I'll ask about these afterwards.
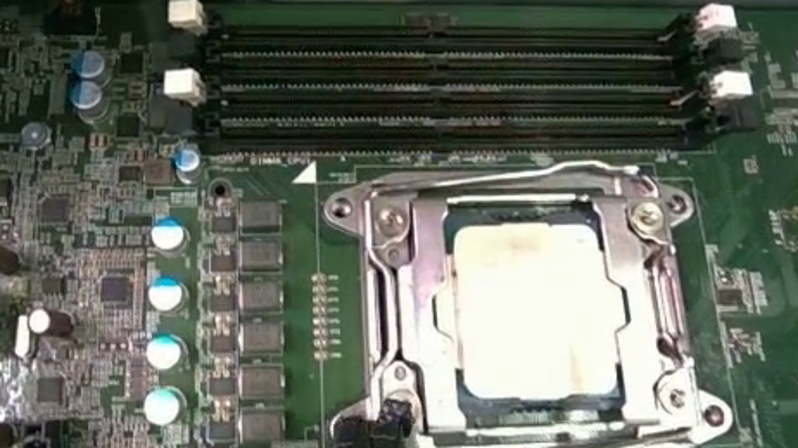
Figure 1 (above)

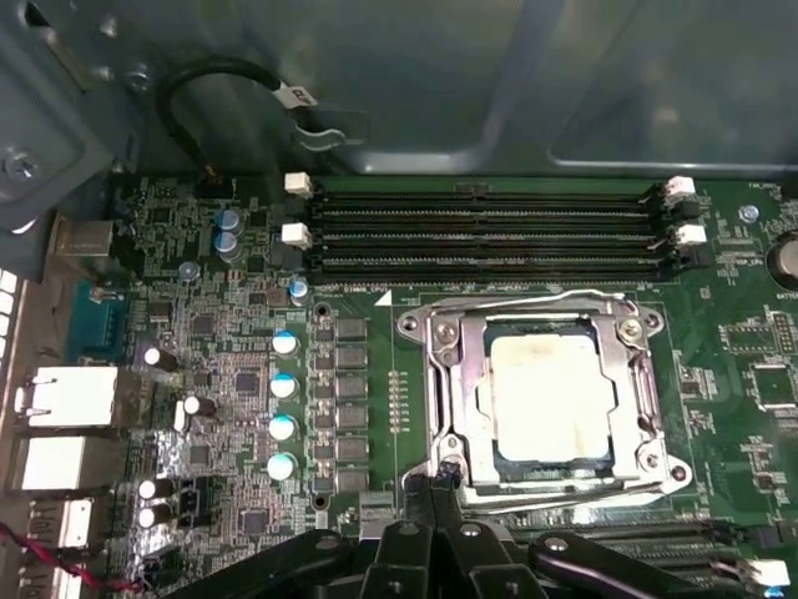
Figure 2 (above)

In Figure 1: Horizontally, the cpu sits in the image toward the right.
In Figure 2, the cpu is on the right.
